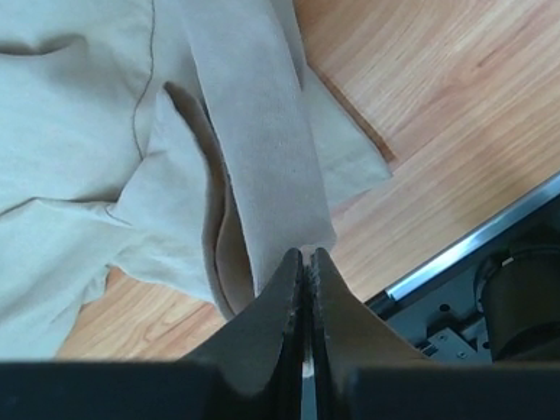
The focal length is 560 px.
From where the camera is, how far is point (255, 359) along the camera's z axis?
0.078m

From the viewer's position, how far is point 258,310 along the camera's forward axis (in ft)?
0.329

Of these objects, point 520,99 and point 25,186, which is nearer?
point 520,99

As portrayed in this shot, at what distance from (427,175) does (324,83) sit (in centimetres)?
7.4

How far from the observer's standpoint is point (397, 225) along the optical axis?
12.47 inches

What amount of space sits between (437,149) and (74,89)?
0.184 m

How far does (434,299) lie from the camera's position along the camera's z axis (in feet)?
1.109

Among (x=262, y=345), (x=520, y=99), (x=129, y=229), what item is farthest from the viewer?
(x=129, y=229)

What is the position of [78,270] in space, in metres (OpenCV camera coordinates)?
(-0.122, 0.036, 0.349)

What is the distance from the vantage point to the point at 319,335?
9.1cm

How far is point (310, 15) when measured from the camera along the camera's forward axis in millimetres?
260

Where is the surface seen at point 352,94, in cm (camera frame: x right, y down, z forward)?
(3.7, -5.8, 27.8)

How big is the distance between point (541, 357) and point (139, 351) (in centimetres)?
29.0

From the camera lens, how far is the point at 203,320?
38.9 centimetres

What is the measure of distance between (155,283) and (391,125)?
191 mm

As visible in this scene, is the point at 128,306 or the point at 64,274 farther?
the point at 128,306

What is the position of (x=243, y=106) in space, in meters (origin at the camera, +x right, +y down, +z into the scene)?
(-0.012, -0.036, 0.193)

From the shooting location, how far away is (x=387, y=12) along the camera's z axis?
252 mm

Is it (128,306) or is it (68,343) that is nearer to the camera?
(128,306)

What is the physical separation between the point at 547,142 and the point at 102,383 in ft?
0.928

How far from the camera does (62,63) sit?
0.883ft

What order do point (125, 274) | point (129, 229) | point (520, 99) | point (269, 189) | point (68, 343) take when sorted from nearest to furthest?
1. point (269, 189)
2. point (520, 99)
3. point (129, 229)
4. point (125, 274)
5. point (68, 343)

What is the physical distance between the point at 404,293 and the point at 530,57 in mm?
157
